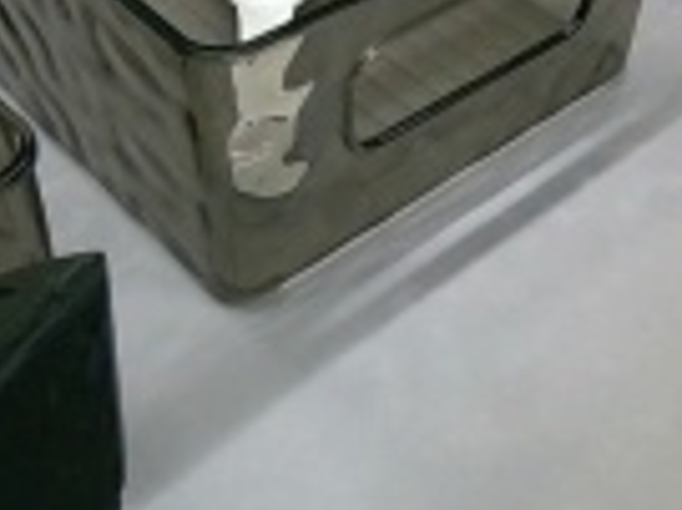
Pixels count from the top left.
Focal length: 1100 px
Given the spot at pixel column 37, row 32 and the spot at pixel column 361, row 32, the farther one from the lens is the spot at pixel column 37, row 32.
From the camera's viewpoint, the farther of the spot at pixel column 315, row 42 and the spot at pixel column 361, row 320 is the spot at pixel column 361, row 320.
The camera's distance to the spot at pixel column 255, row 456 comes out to 24 centimetres.
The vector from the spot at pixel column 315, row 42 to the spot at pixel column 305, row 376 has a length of 8 centimetres.
